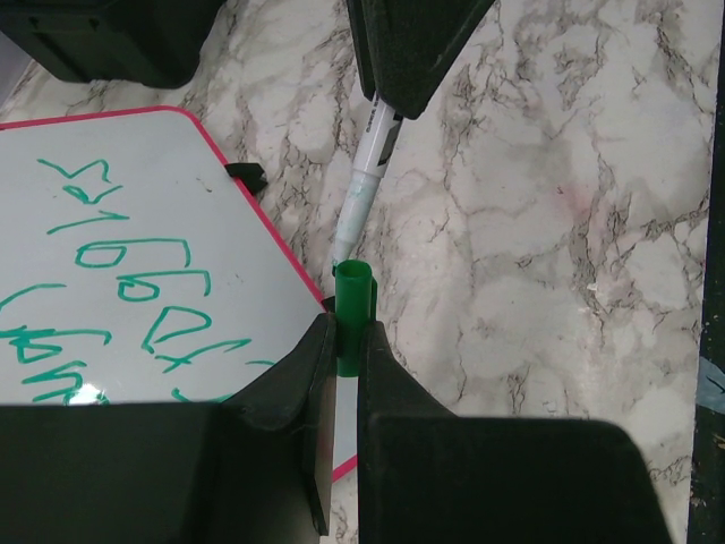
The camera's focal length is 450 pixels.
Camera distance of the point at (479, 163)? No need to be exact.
38 centimeters
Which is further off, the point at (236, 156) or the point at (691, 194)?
the point at (236, 156)
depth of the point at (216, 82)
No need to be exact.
46 centimeters
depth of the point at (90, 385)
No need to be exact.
24 centimeters
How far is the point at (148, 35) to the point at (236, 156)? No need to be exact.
13 centimeters
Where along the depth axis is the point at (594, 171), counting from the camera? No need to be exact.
36 centimeters
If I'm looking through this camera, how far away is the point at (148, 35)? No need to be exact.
40 centimeters
